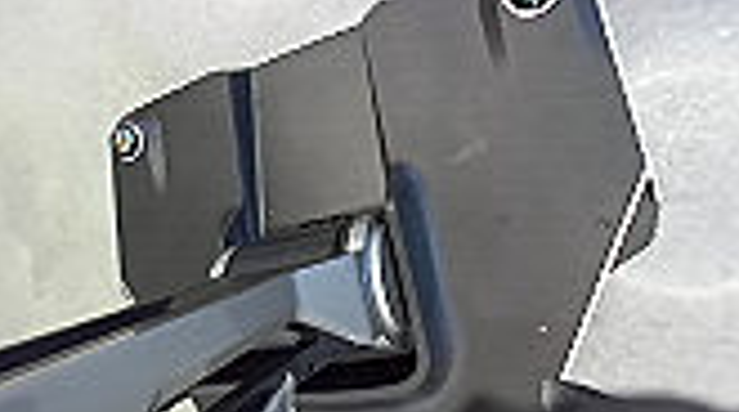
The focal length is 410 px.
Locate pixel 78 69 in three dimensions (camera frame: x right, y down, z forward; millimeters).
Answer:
(-698, -328, 963)

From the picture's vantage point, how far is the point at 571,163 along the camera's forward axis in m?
0.369

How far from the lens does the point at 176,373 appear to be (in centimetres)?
17.9

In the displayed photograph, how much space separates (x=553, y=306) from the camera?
36.0 centimetres

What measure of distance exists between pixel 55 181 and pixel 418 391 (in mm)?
1066

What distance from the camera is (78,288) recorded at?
998mm

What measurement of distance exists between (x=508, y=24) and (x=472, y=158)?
13.5 cm

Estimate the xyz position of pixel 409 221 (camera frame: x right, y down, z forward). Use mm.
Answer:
(39, 15, 391)

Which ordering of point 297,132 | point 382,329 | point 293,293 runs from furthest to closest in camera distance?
1. point 297,132
2. point 382,329
3. point 293,293

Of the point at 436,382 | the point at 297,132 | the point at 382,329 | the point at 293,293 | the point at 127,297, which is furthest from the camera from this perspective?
the point at 127,297

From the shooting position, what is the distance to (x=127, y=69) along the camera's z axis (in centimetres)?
91.5

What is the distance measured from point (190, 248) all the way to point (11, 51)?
3.179 ft

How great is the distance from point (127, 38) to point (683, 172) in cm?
110.1

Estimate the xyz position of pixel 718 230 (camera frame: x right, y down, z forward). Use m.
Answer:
(0.492, 0.035, 0.573)

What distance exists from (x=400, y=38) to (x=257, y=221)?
0.276 m

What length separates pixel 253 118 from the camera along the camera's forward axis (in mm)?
544

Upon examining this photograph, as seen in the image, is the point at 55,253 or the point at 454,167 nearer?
the point at 454,167

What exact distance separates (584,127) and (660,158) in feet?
1.044

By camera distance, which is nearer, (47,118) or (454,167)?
(454,167)

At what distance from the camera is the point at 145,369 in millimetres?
174

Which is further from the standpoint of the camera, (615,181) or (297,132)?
(297,132)

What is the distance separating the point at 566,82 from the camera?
0.375m

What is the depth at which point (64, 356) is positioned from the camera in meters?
0.156
